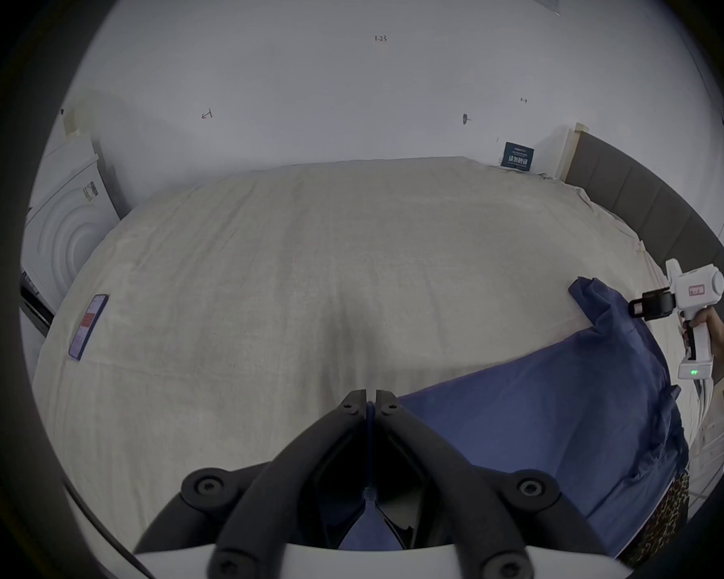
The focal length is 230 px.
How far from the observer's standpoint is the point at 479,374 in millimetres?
207

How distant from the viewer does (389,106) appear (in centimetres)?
65.1

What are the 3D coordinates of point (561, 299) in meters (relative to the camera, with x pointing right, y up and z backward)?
(0.330, -0.015, -0.287)

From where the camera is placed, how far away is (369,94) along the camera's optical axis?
61.6 centimetres

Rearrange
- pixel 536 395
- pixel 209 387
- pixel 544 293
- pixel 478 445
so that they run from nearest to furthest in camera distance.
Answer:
pixel 478 445 → pixel 536 395 → pixel 209 387 → pixel 544 293

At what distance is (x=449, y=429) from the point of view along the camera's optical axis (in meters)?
0.17

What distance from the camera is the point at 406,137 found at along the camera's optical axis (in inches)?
29.18

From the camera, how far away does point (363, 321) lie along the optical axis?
269 mm

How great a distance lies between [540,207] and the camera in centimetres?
49.6

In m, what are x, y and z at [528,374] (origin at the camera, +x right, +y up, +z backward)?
(0.185, -0.094, -0.200)

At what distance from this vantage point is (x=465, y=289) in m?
0.30

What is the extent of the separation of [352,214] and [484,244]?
0.26 m

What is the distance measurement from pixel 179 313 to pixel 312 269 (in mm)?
218

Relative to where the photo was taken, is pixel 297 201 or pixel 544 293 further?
pixel 297 201

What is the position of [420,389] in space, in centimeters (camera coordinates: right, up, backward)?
(5.8, -10.1, -21.3)

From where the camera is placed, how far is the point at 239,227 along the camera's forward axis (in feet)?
1.38

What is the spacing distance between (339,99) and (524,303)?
827mm

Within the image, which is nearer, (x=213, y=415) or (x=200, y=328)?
(x=213, y=415)

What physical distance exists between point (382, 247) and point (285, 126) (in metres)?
0.68

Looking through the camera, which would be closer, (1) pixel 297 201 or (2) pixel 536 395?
(2) pixel 536 395

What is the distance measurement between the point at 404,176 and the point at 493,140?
555mm

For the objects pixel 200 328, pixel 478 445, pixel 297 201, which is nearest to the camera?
pixel 478 445

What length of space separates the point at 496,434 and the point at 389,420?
0.545 feet
